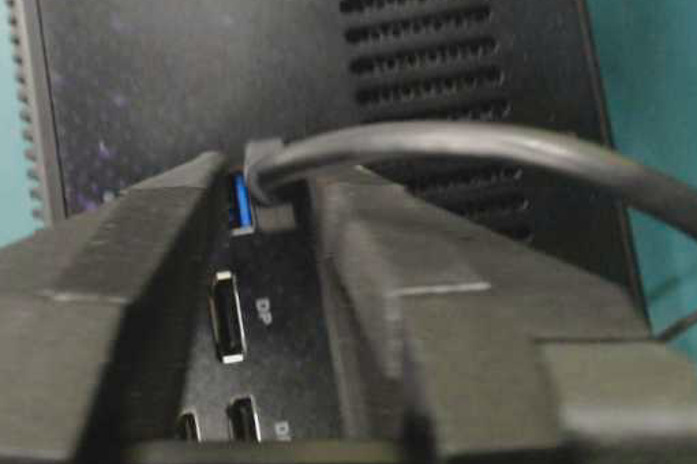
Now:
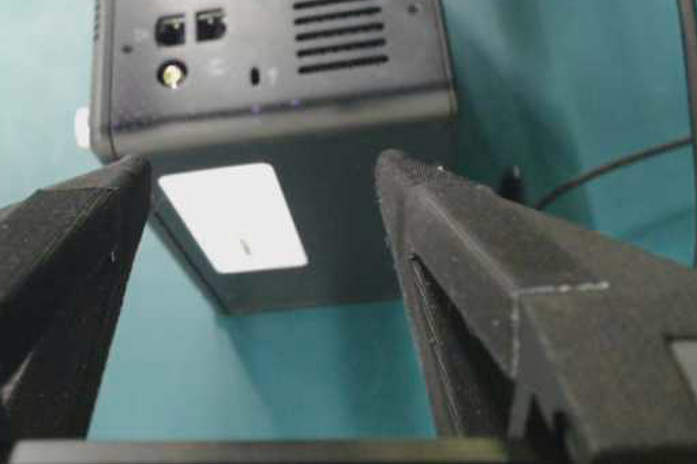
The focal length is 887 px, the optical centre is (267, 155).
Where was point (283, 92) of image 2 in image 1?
out of view
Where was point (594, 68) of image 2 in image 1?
[693, 124]
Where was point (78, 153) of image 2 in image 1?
hidden
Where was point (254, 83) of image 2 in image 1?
out of view
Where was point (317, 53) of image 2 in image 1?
out of view
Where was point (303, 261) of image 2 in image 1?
out of view
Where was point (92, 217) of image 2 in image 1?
on the gripper
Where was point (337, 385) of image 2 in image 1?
out of view
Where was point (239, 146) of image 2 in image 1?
out of view
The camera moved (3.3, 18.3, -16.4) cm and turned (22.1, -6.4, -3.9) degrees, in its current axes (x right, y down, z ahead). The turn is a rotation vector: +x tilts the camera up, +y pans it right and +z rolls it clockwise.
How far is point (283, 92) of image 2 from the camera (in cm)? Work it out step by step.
Same point in image 1: out of view, so can't triangulate
Estimated depth ≈ 28.6 cm
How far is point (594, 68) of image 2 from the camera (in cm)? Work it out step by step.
Same point in image 1: (693, 124)
Lens distortion: small
Corrected for the turn = (693, 124) rotated by (-22.1, 6.4, 3.9) degrees = (850, 528)
Shift in y = 528 - 68 = 460 px
Pixels from centre = 528 - 155 = 373 px
Depth = (focal length · move down - pixels from centre · move ahead) / shift = (887 · 18.3 - 373 · (-16.4)) / 460 = (16232.1 - (-6117.2)) / 460 = 22349.3 / 460 = 48.6 cm
